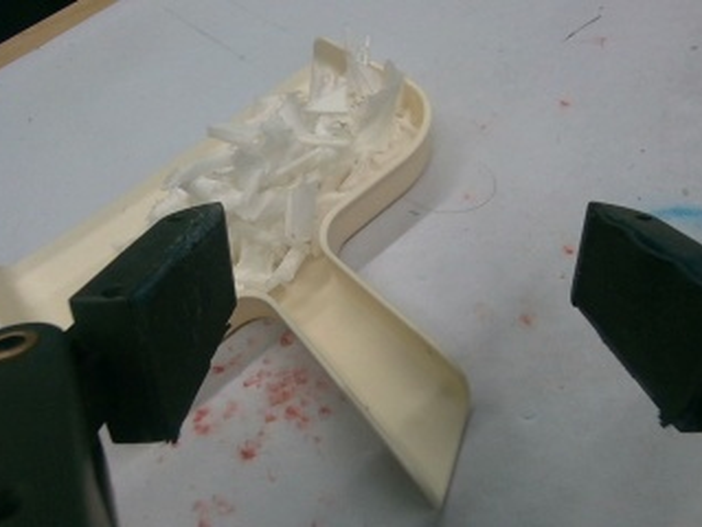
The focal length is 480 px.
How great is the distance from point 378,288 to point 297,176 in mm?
48

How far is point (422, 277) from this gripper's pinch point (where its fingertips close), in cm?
5.7

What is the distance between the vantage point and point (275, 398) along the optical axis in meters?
0.150

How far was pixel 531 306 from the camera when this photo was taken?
14.6 centimetres

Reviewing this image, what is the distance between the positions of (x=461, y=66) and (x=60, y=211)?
200 millimetres

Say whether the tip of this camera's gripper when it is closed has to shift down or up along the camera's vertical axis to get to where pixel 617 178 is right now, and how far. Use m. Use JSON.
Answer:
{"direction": "up", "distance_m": 0.026}

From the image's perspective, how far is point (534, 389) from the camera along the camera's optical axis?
133mm

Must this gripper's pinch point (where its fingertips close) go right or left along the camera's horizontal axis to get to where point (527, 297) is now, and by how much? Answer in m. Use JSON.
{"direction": "right", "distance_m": 0.045}

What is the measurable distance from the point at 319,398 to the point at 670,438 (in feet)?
0.317

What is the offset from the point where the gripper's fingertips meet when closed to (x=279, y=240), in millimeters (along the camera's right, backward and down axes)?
(-35, -56, -3)

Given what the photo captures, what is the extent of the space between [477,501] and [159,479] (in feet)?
0.305

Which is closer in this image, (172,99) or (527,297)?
(527,297)

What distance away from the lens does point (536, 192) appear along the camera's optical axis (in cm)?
17.0

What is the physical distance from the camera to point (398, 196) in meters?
0.181

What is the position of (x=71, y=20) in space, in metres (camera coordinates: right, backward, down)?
(-0.216, -0.380, -0.188)

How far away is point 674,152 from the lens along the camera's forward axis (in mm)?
164

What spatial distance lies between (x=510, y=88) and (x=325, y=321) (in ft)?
0.424

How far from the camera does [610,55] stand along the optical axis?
0.650 feet

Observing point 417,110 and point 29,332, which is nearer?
point 29,332

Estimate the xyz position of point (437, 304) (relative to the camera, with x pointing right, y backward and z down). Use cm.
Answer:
(2.9, -15.5, 1.3)

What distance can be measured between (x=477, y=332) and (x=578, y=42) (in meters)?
0.150

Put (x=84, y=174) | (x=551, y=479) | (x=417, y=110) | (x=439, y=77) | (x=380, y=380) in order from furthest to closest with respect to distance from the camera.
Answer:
(x=84, y=174), (x=439, y=77), (x=417, y=110), (x=380, y=380), (x=551, y=479)

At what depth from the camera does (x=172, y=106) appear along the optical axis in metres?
0.258

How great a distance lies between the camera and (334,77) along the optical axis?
20.6cm

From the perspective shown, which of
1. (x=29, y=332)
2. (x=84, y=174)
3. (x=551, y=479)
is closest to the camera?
(x=29, y=332)

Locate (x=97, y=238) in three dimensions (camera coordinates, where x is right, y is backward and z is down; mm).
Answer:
(-111, -215, -11)
